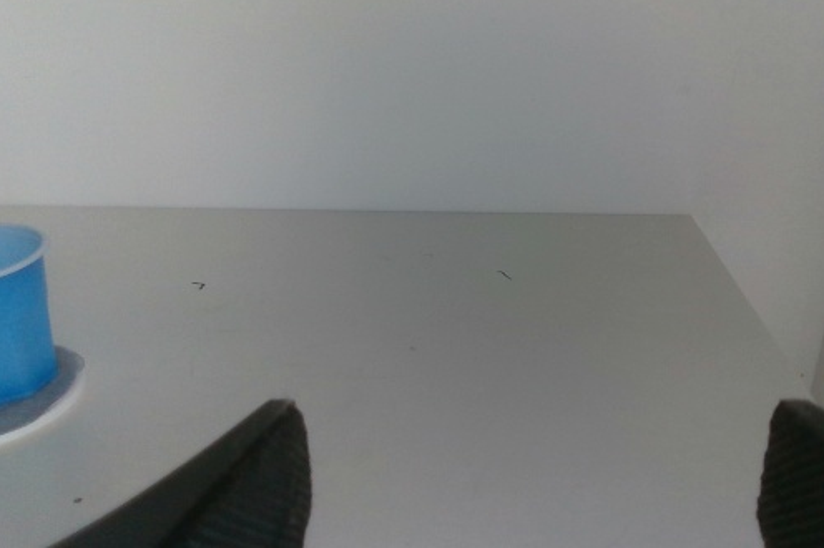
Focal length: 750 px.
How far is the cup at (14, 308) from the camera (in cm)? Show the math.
Actual size ~ 9.2 cm
Opposite edges: (14, 225), (14, 399)
Size in pixels = 399 - 225 = 174 px
Distance from the camera = focal length * actual size / size in pixels = 750 * 9.2 / 174 = 39.7 cm
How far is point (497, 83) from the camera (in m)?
0.619
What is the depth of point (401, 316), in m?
0.494
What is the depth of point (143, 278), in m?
0.521
